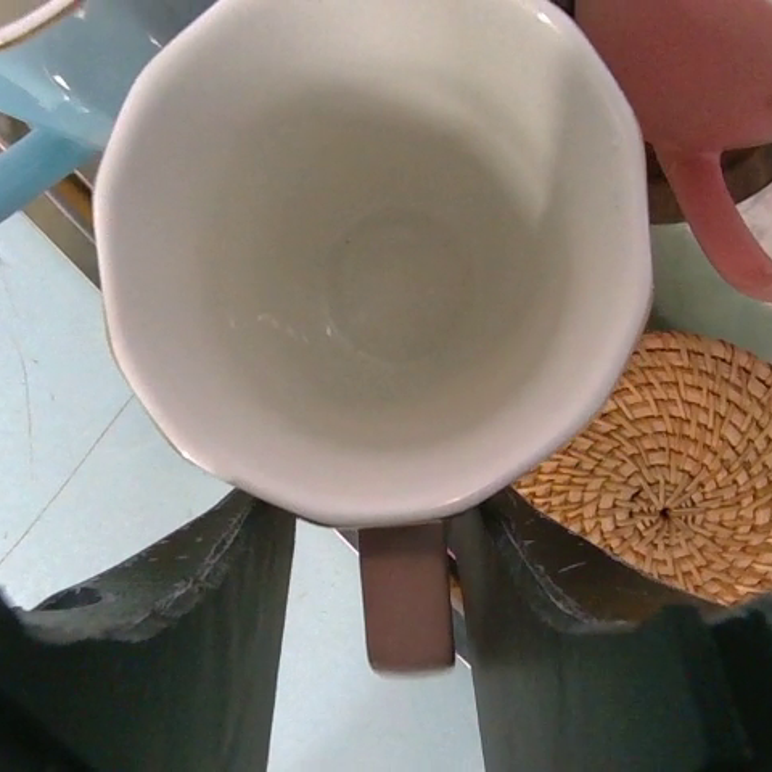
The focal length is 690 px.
From the camera's view, the blue cup near (55, 76) is not on which side of the pink cup near (747, 73): right or left?
right
If a robot misplaced the pink cup near (747, 73) onto the blue cup near (55, 76)'s location, which direction in the image fixes it, right or left?
right
